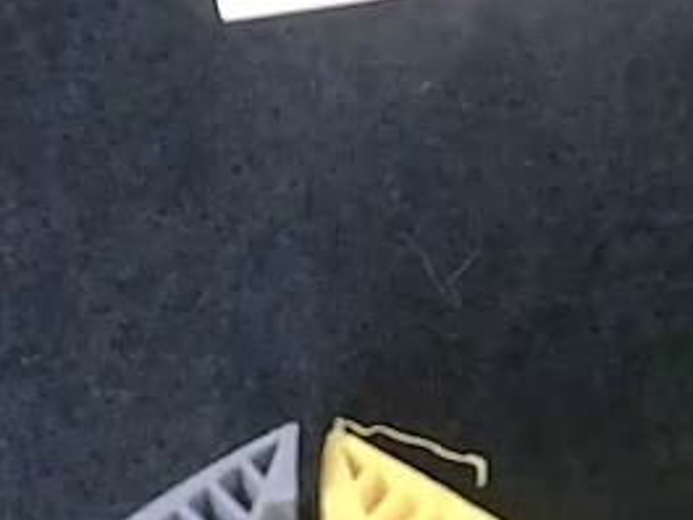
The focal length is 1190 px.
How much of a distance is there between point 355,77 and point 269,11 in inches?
0.47

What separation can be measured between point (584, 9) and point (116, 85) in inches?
2.08

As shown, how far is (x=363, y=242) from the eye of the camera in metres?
0.131

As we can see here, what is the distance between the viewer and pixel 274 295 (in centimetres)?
13.3

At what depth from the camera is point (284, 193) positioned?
0.133m

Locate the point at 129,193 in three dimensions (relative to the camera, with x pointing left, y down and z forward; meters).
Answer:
(0.024, -0.008, 0.136)

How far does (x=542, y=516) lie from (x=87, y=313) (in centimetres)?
5.5

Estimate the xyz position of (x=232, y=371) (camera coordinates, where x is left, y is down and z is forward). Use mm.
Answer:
(13, 12, 133)

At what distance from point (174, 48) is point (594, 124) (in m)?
0.048

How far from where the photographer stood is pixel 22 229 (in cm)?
13.7

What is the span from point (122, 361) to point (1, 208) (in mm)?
23

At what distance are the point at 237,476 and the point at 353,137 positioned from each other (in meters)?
0.039

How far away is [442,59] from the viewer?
0.131 m

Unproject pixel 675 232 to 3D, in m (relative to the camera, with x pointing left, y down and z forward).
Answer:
(-0.035, -0.003, 0.127)

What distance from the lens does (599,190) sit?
12.8 centimetres

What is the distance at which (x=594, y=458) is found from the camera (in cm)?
12.6

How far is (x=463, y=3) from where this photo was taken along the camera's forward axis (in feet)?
0.430

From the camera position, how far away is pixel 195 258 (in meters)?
0.134
